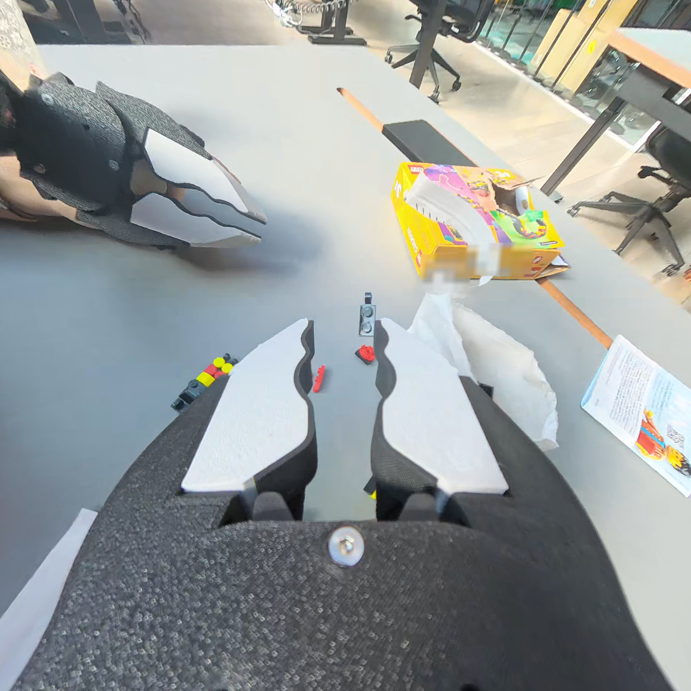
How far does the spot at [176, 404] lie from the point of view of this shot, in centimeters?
20.2 cm
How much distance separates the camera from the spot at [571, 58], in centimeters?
286.7 cm
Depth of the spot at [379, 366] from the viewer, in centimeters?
10.5 cm
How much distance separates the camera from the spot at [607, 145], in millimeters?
2549 mm
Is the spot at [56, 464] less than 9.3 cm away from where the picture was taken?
nope
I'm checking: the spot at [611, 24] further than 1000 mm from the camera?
yep
